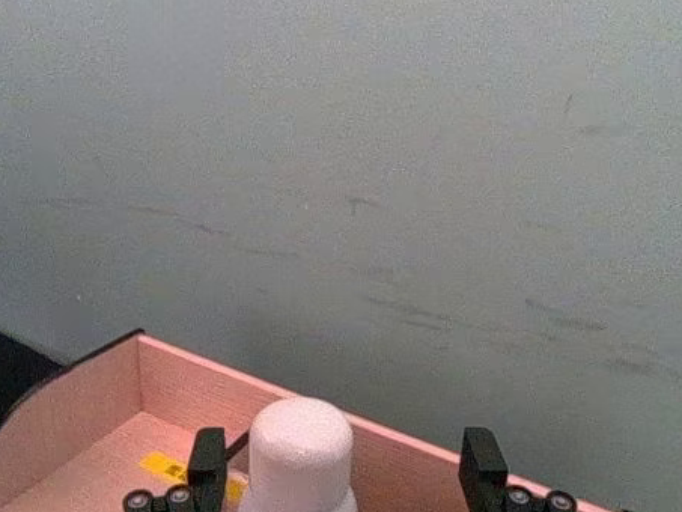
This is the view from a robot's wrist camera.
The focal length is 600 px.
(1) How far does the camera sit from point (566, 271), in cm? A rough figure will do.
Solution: Approx. 30 centimetres.
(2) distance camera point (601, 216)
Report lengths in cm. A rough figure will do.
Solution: Approx. 29 centimetres.
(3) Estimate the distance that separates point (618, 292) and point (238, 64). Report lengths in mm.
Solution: Approx. 250 millimetres.
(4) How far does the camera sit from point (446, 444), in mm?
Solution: Approx. 372 millimetres.
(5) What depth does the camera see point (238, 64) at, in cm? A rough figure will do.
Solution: Approx. 36 centimetres.
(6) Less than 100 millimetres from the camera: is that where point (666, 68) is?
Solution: No.
